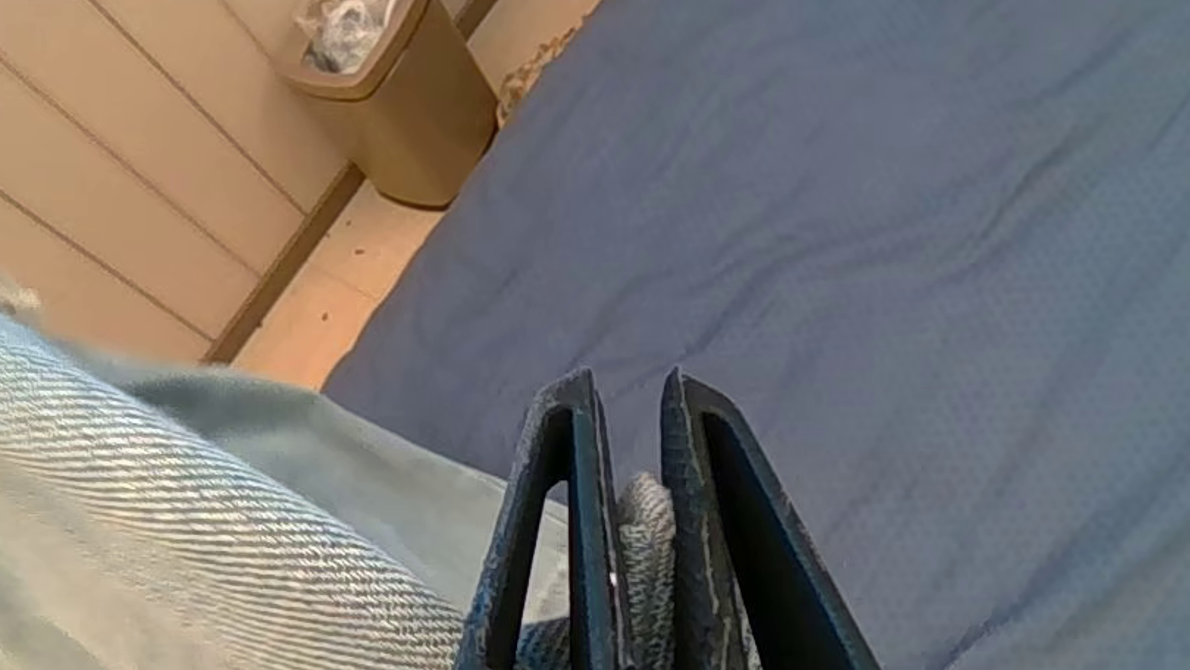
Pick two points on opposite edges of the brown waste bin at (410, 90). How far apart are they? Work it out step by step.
Real span: about 24.9 cm
Opposite edges: (337, 142), (467, 51)
Apparent span = sqrt((467 - 337)^2 + (142 - 51)^2) = 159 px
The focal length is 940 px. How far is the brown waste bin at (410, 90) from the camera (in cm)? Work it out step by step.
Depth = focal length * real span / apparent span = 940 * 24.9 / 159 = 147.2 cm
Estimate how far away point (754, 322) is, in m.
0.596
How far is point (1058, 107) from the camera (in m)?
0.571
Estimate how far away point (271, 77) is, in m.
1.420
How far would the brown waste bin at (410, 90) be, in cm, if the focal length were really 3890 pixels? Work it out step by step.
Depth = focal length * real span / apparent span = 3890 * 24.9 / 159 = 609.2 cm
